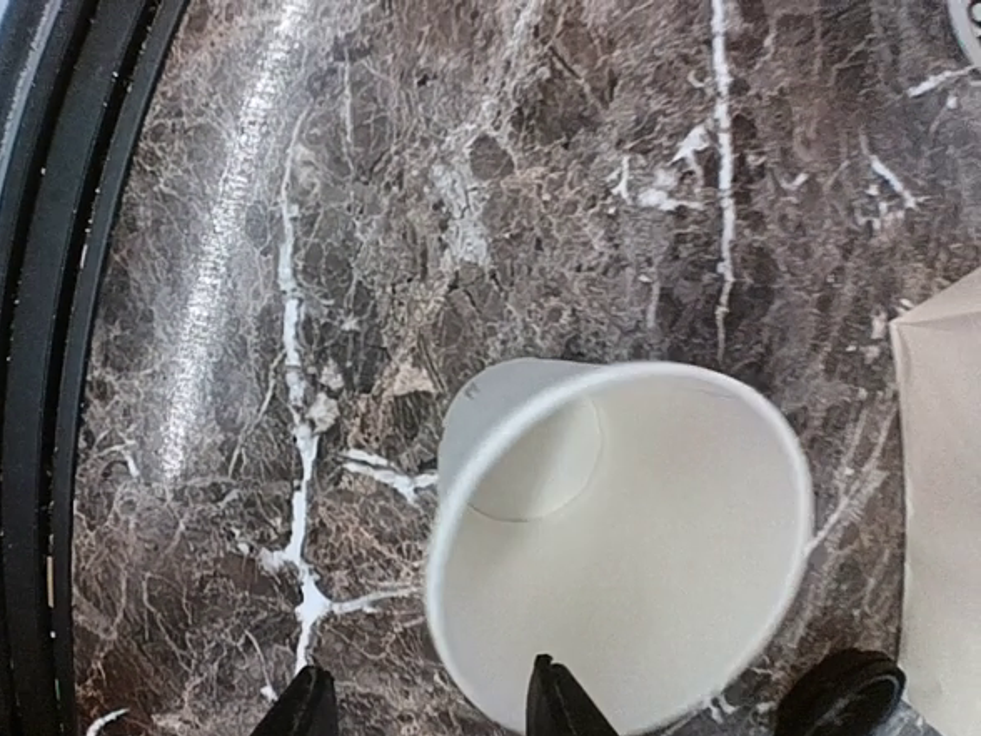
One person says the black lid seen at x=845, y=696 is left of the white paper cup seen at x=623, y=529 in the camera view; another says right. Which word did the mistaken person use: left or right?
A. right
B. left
B
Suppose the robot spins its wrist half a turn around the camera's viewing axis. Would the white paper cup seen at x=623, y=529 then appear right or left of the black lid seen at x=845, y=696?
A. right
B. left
A
